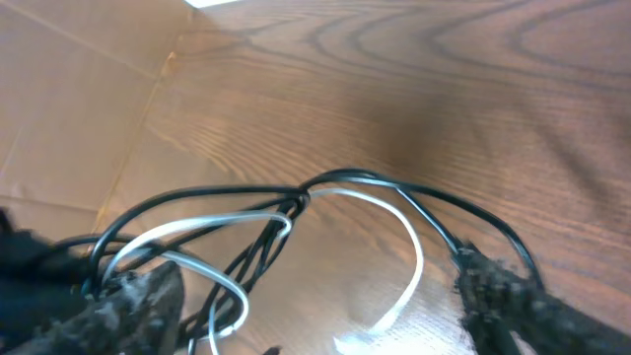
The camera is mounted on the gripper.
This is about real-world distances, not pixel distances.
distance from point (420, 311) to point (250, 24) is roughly 594 mm
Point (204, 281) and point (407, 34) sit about 459 mm from each other.
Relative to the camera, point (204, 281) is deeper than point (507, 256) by 239 mm.
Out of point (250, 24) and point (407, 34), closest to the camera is point (407, 34).
